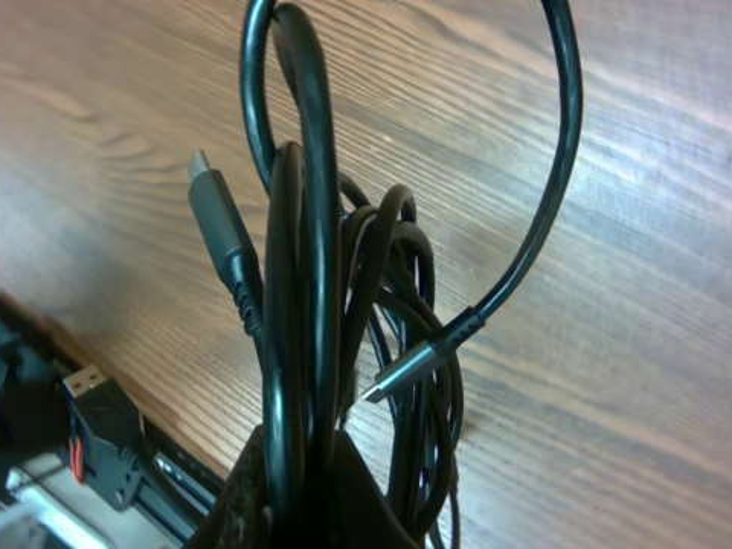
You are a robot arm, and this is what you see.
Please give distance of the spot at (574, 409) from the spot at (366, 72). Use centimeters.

~24.5 cm

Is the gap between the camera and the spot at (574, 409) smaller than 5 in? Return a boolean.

false

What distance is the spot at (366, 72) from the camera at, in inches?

~12.7 in

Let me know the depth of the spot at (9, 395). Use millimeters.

~334 mm

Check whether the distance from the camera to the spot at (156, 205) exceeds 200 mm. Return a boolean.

true

